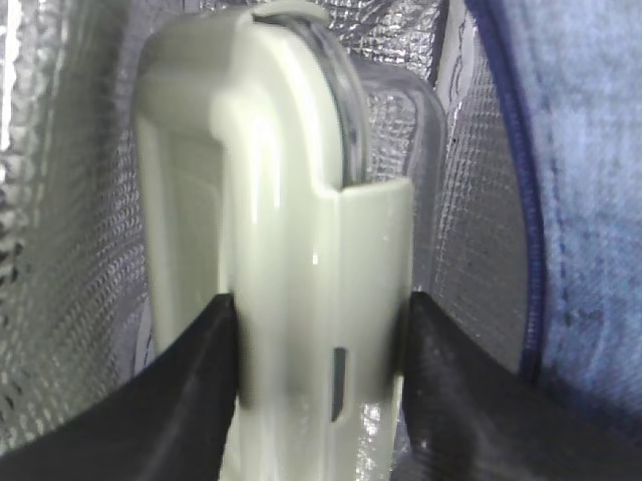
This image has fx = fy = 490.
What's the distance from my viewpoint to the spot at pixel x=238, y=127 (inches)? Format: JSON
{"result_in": 3.7}
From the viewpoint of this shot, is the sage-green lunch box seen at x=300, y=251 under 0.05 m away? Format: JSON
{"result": false}
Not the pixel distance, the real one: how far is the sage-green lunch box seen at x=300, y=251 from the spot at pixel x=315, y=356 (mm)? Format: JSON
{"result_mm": 22}
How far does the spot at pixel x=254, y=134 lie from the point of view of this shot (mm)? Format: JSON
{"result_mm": 92}
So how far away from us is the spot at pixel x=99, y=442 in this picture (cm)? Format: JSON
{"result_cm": 6.3}
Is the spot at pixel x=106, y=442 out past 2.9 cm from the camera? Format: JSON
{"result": true}
